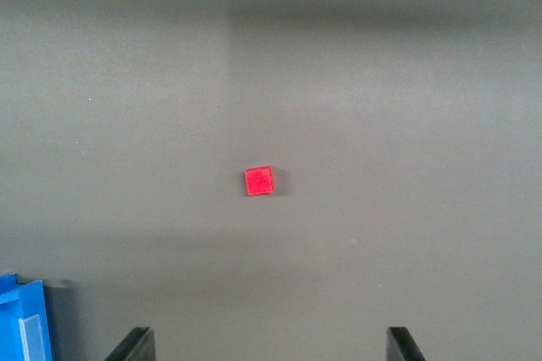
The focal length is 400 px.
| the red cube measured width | 3.9 centimetres |
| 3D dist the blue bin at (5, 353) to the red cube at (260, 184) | 53.7 centimetres |
